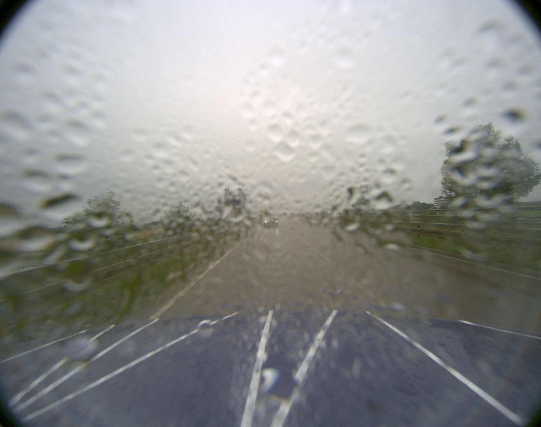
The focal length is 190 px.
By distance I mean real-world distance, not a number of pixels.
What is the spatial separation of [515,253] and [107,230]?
15100 mm

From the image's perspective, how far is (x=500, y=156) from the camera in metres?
10.9

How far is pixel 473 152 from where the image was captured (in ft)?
39.2

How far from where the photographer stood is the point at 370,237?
11179 mm

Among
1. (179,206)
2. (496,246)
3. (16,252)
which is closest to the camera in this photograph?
(496,246)

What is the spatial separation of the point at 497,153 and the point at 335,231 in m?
10.7

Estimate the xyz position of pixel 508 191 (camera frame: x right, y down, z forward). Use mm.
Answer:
(14198, -1424, 11380)

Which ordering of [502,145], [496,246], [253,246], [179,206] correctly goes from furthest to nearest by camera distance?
1. [179,206]
2. [502,145]
3. [253,246]
4. [496,246]

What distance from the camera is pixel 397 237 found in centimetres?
979

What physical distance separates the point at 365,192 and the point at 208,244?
29.8m

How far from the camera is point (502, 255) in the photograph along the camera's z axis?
5.37 m

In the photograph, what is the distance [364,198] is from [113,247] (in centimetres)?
3279

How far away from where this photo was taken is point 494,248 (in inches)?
212

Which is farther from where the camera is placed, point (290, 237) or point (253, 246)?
point (290, 237)

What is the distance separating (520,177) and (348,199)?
23129mm

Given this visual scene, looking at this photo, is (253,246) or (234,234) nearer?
(253,246)

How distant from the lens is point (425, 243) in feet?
26.9

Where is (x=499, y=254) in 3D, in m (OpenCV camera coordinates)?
(6.64, 1.13, 5.53)

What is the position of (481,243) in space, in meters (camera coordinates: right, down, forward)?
(6.44, 0.84, 5.82)

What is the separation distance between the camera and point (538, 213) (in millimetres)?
4806

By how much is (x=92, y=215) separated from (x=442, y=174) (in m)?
22.2

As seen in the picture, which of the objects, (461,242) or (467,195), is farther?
(467,195)

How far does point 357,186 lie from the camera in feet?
106
